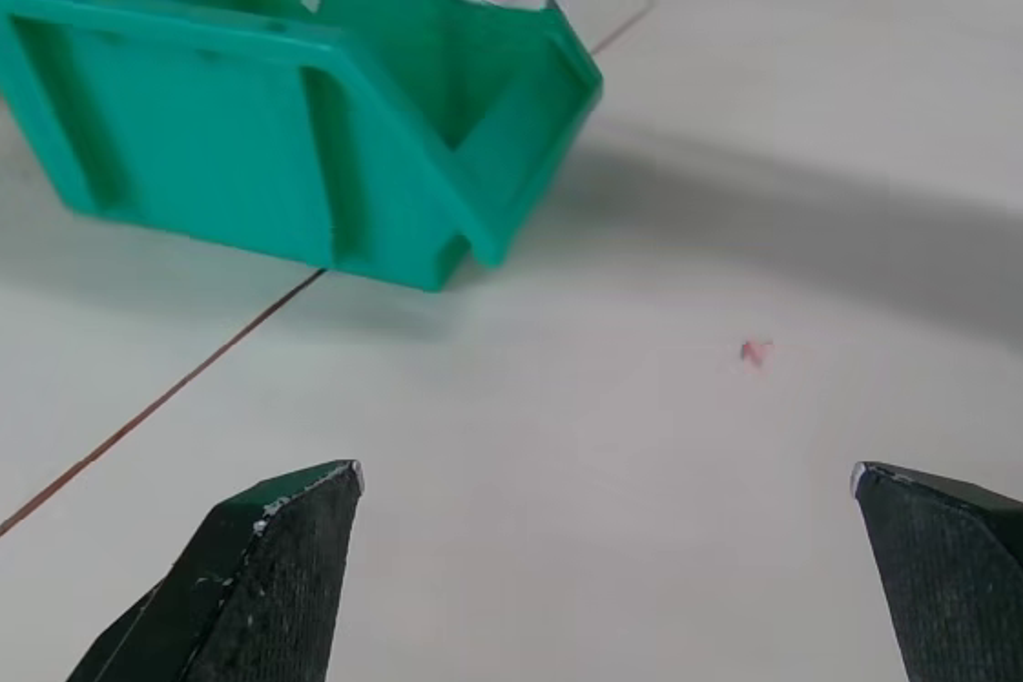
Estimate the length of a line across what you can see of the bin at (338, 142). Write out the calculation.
Real size ≈ 17.4 cm
Opposite edges: (30, 142), (571, 142)
Size in the image = 571 - 30 = 541 px
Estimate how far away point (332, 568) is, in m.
0.09
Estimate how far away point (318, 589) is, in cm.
8.5
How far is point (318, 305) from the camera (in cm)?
23.0
